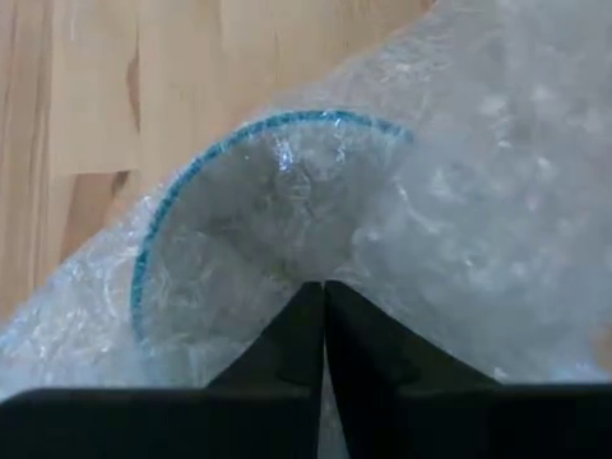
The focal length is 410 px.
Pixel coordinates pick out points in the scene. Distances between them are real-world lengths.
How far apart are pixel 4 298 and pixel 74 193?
57mm

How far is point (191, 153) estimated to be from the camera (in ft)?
0.68

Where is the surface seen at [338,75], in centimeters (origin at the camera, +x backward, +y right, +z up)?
(-22.2, 1.7, 8.2)

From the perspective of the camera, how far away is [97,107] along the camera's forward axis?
0.21 metres

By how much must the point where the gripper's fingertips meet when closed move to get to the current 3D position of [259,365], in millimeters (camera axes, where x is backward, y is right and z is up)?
(48, -13, -1)

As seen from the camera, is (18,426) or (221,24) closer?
(18,426)

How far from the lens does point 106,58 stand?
0.21m

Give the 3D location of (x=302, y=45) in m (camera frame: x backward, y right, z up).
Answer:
(-0.226, -0.002, 0.100)

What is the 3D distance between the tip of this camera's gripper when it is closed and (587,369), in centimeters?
15.6

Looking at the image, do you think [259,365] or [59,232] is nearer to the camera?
[259,365]

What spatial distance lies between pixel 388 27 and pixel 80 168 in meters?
0.18

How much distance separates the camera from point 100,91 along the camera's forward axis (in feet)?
0.69

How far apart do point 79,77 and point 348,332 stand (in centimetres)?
20.6

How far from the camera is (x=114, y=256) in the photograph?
190 mm

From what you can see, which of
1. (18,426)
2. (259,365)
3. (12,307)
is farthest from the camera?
(12,307)

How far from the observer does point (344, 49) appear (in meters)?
0.23

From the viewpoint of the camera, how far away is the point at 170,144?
20.6 cm

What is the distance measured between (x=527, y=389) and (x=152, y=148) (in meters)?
0.20

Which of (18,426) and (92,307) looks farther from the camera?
(92,307)

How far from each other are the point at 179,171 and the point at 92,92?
2.49 inches

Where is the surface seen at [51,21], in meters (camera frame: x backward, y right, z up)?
(-0.215, -0.136, 0.112)

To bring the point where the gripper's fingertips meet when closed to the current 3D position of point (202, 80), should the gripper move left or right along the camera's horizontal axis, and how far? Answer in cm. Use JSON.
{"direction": "left", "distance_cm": 6.1}

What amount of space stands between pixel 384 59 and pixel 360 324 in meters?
0.19

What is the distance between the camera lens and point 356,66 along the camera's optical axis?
0.22 metres

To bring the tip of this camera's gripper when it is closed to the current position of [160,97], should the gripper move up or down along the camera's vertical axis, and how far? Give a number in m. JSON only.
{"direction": "up", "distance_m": 0.087}

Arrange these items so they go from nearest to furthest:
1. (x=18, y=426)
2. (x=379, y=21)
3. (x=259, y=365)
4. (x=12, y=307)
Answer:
1. (x=18, y=426)
2. (x=259, y=365)
3. (x=12, y=307)
4. (x=379, y=21)

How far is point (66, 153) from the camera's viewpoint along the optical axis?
0.656ft
